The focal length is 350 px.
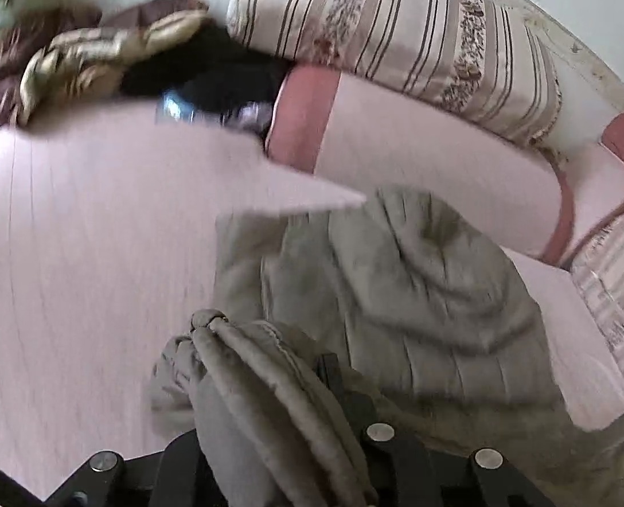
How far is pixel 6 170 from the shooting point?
0.404m

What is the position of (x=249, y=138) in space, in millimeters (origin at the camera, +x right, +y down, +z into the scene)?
(-126, -239, 697)

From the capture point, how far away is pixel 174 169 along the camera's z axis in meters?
0.534

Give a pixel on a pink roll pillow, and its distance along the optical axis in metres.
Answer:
(413, 148), 0.685 metres

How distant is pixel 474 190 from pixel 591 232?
428 millimetres

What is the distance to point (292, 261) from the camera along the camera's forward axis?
34.5 centimetres

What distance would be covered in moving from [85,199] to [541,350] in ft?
2.168

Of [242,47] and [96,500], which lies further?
[242,47]

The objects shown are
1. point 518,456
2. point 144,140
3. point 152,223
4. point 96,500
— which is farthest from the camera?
point 144,140

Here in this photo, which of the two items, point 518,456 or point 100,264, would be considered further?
point 100,264

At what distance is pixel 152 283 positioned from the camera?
36.5 cm

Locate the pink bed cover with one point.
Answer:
[40, 262]

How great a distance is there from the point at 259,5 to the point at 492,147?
589 mm

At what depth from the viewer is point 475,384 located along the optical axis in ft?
0.948

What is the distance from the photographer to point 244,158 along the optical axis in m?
0.637

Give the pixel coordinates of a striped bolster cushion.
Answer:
[396, 27]

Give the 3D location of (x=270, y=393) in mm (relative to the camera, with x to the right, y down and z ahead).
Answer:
(-10, 33, 78)

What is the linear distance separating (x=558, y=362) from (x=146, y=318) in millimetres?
658

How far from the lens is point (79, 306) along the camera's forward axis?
0.307 metres

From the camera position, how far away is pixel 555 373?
1.578 feet

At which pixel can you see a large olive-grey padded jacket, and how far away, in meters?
[413,291], 0.336 meters
